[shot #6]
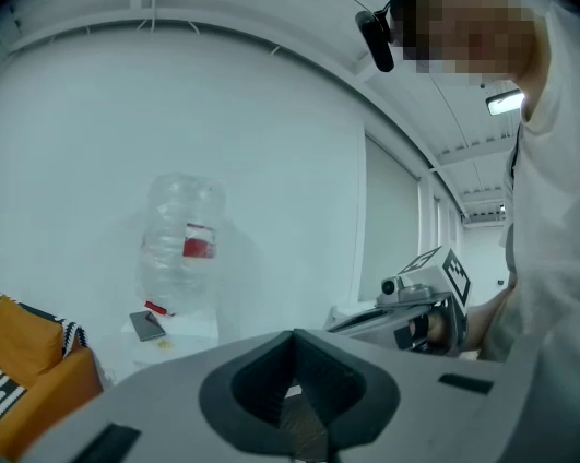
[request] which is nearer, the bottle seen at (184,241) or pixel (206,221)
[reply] bottle seen at (184,241)
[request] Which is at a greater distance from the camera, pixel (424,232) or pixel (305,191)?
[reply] pixel (424,232)
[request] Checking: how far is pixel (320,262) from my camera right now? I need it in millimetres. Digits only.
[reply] 998
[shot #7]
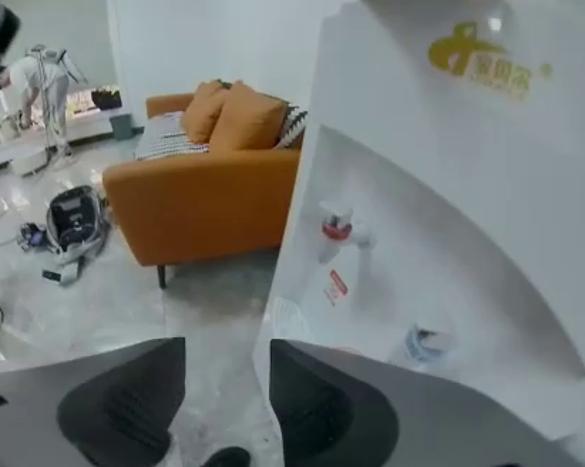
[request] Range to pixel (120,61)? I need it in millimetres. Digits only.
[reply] 1439
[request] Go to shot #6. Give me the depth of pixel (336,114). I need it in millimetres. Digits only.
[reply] 1258
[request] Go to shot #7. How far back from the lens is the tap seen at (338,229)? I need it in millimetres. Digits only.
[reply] 181
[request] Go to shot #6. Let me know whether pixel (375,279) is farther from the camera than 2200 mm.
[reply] No
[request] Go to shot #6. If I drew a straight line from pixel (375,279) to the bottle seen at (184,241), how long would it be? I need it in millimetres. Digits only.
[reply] 1609
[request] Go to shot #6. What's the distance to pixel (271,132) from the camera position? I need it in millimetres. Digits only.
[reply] 951
